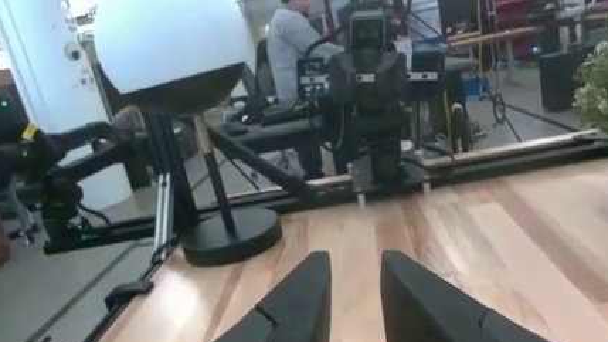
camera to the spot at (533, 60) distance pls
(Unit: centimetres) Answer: 447.9
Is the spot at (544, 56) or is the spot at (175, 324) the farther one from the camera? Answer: spot at (544, 56)
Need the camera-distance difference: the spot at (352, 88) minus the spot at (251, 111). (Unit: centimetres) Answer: -96.4
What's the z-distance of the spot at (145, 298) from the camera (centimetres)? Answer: 58.7
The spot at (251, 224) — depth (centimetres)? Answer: 69.4
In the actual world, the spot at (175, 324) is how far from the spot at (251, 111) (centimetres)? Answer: 109.0
